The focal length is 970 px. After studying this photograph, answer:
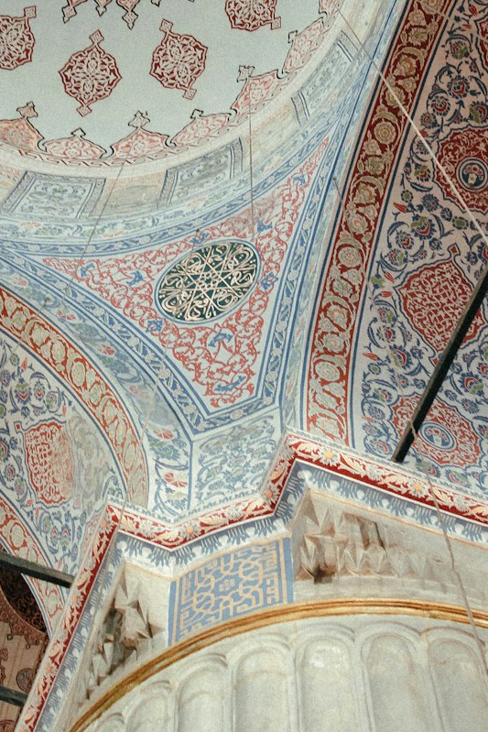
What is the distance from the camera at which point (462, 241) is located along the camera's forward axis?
19.7ft

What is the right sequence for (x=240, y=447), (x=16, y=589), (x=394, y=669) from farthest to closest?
(x=16, y=589), (x=240, y=447), (x=394, y=669)

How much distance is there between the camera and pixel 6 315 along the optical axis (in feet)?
21.0

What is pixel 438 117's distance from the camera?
5.88m

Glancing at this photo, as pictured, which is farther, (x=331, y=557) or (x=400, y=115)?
(x=400, y=115)

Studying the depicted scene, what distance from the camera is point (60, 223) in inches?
275

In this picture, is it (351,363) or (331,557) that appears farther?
(351,363)

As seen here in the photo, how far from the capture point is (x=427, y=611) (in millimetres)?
4194

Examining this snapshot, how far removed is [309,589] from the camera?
4.32 m

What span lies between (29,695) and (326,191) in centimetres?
338

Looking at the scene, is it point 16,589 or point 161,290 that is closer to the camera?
point 161,290

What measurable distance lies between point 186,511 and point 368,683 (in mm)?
1642

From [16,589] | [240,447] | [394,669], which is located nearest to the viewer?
[394,669]

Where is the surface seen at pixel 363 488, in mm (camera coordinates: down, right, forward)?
(590, 577, 4783)

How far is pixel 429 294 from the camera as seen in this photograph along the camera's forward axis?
5968 mm

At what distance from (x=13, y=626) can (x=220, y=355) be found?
622cm

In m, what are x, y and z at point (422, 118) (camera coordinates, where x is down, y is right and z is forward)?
(-1.53, 1.10, 5.89)

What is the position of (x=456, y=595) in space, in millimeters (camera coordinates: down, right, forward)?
(984, 914, 4293)

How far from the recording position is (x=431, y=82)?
582 cm

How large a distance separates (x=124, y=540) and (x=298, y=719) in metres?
1.44

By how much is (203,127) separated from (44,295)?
2047mm

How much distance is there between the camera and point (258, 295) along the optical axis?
626 cm

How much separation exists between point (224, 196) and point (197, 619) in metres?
3.37
